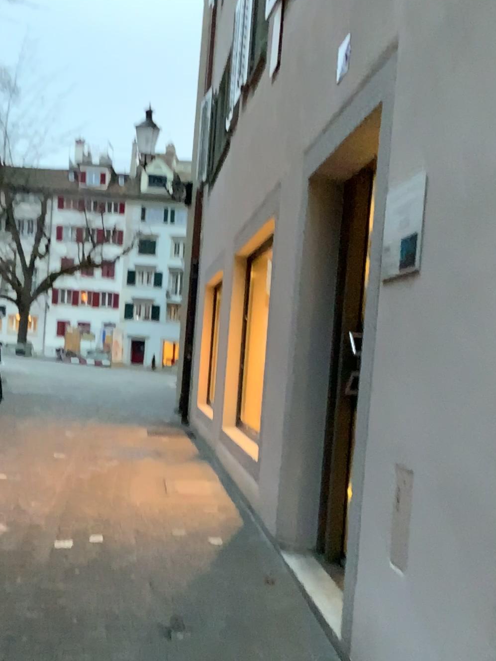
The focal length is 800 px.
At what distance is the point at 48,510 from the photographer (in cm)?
464

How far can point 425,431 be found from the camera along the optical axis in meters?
2.31

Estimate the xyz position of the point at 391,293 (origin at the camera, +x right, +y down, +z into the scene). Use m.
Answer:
(0.48, -0.12, 2.69)

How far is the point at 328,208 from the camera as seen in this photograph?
4.46m

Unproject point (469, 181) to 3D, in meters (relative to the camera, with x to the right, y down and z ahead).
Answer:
(0.58, -0.39, 2.14)

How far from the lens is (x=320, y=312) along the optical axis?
4.37 metres

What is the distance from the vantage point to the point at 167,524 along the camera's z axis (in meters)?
4.71

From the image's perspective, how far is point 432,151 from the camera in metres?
2.45

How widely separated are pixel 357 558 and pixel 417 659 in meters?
0.68

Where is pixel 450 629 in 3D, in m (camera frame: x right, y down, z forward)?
(0.51, 0.75, 1.99)

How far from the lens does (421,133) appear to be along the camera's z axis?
256cm

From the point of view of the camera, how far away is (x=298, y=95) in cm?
471

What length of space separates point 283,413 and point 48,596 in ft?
5.42

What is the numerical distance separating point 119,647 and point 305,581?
110 cm

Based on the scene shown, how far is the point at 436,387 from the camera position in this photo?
225 centimetres
